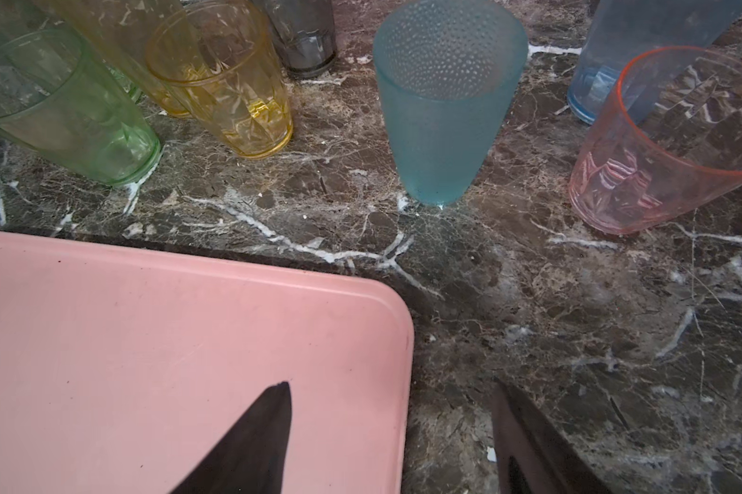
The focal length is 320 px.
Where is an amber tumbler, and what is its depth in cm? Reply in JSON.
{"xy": [209, 51], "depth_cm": 25.7}
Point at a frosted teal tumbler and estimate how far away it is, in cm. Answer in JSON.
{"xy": [454, 114], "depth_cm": 15.4}
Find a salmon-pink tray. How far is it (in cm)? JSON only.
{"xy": [111, 354], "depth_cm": 22.2}
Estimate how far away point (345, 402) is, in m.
0.199
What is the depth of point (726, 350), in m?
0.199
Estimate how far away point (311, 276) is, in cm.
22.7
